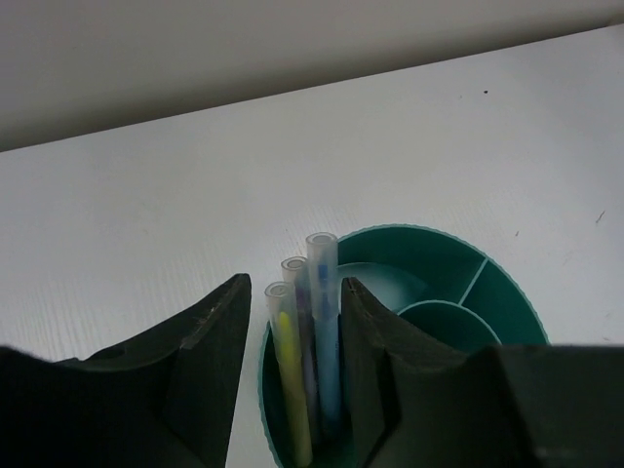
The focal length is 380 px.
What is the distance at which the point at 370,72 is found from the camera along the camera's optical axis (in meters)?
0.37

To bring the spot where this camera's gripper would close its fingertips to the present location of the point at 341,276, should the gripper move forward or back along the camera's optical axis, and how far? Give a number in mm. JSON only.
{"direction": "forward", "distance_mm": 108}

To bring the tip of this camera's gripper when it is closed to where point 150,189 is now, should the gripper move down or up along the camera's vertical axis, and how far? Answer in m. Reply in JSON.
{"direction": "up", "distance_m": 0.055}

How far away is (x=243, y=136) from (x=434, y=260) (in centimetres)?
18.0

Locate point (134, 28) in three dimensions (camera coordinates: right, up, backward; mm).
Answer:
(-110, 134, -239)

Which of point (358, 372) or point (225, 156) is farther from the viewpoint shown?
point (225, 156)

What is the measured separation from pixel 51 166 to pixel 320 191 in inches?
7.91

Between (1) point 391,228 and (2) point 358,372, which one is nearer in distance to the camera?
(2) point 358,372

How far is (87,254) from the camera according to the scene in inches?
10.26

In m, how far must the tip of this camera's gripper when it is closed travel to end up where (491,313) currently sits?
0.13

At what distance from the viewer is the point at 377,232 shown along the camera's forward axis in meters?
0.20

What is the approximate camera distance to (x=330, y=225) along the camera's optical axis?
0.30 m

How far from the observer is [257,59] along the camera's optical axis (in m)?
0.30

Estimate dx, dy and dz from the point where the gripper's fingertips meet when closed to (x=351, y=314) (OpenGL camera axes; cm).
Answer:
(1.9, -0.6, 3.2)

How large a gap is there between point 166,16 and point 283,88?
128 mm

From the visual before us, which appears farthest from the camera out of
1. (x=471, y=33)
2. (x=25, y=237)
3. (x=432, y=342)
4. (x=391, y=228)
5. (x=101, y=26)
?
(x=471, y=33)

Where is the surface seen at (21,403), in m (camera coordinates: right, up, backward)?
(-0.029, -0.017, -0.038)

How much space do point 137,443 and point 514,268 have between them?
0.32 metres

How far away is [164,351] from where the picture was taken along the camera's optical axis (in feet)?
0.25

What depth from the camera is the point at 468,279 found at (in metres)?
0.20

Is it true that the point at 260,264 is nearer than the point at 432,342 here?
No

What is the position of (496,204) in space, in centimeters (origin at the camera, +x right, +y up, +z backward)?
(16.3, 3.1, -32.6)

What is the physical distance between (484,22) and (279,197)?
10.51 inches

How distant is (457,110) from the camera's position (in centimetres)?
35.3

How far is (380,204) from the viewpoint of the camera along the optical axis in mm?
309

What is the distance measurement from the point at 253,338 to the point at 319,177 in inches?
5.31

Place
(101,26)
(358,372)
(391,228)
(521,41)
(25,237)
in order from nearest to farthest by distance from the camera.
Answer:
(358,372), (391,228), (101,26), (25,237), (521,41)
